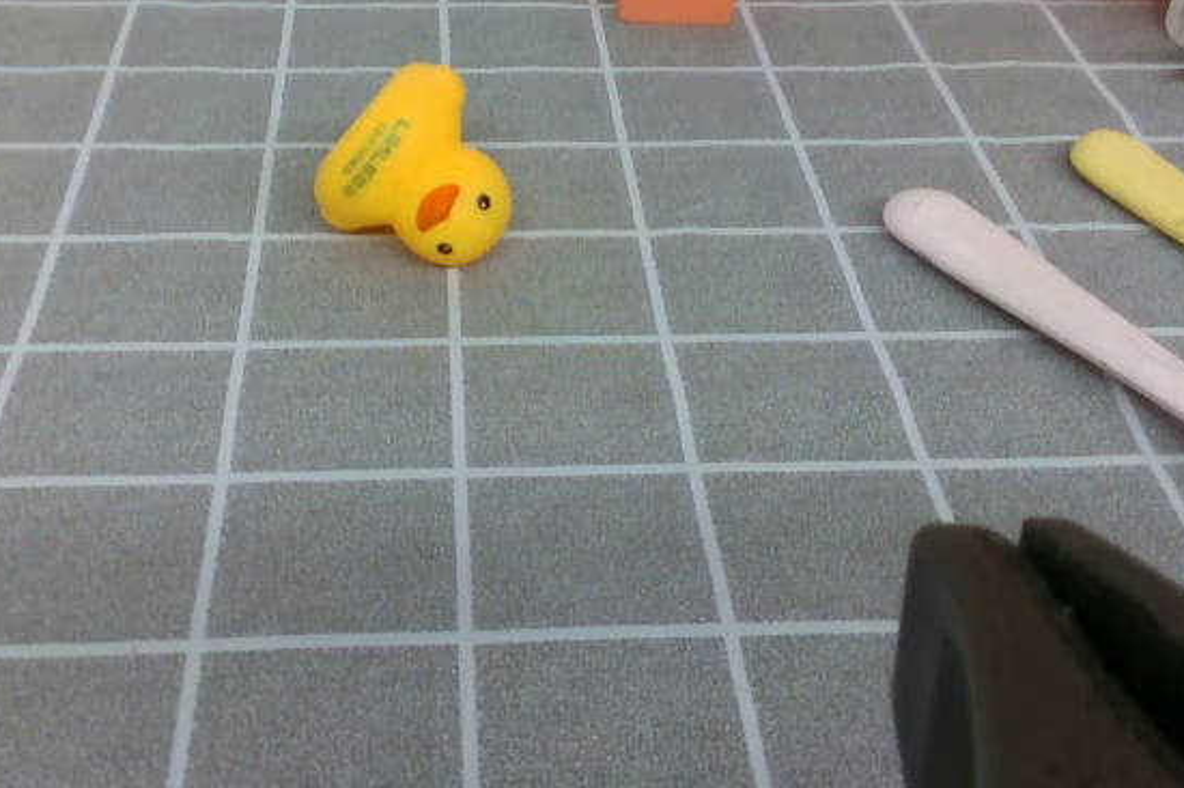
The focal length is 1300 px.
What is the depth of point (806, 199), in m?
0.335
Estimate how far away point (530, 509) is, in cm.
25.6
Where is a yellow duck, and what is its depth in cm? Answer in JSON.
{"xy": [401, 169], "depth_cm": 29.4}
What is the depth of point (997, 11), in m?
0.409
